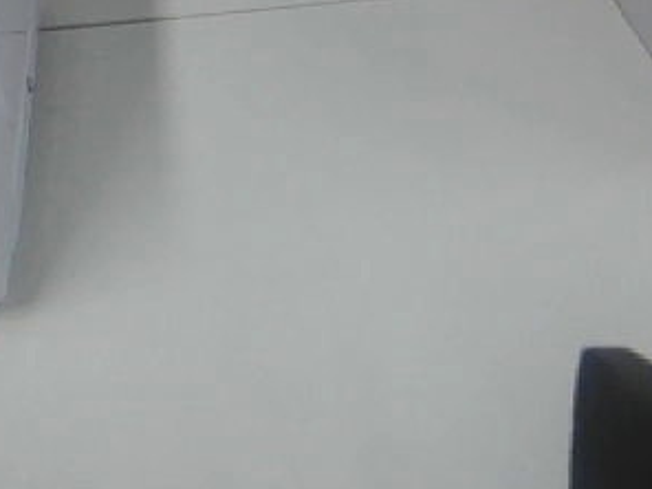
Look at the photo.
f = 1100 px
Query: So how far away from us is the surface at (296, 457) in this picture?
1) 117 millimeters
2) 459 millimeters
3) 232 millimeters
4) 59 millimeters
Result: 2
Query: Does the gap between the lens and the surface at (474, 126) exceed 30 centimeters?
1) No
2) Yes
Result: 2
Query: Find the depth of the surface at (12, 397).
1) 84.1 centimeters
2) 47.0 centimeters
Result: 2
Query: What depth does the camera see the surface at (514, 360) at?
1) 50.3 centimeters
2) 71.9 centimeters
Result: 1
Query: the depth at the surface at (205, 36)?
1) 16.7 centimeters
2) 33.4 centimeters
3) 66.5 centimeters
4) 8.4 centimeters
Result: 3
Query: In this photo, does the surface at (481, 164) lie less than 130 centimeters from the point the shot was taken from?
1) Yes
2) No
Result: 1
